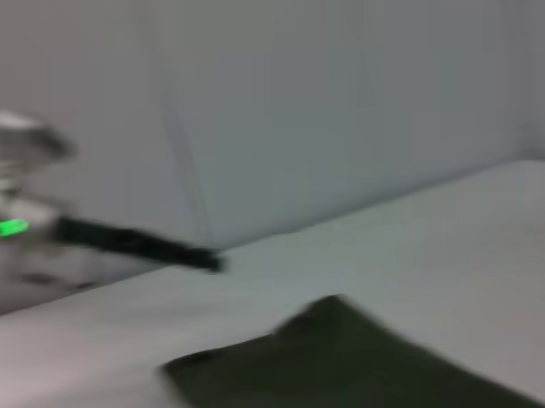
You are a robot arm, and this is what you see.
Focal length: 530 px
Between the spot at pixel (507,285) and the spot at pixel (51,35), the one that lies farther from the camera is the spot at pixel (51,35).
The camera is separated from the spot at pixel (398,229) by 32.9 inches.
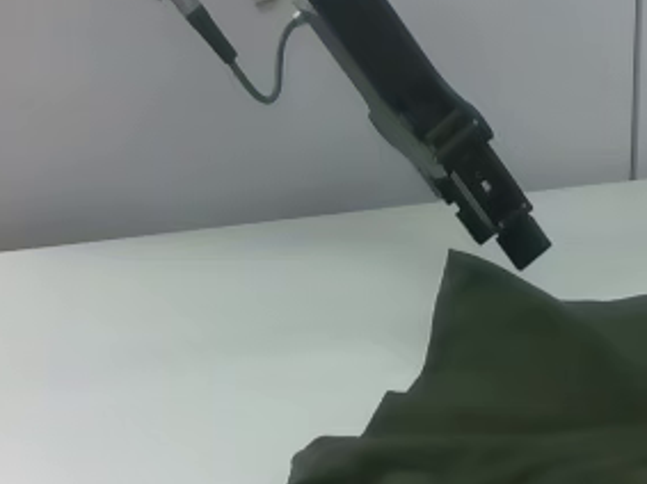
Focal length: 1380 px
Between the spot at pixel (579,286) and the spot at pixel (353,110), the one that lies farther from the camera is the spot at pixel (353,110).
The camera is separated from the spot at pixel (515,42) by 33.2 inches.
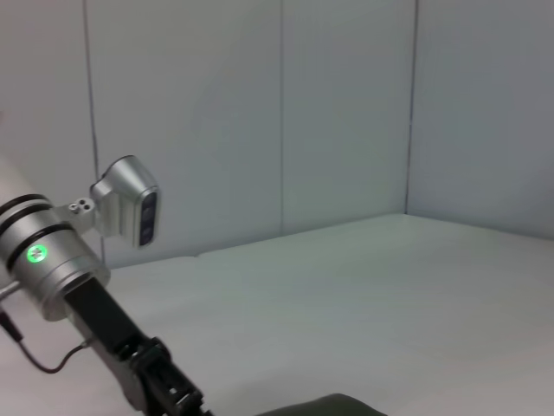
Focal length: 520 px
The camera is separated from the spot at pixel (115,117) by 34.4 inches.
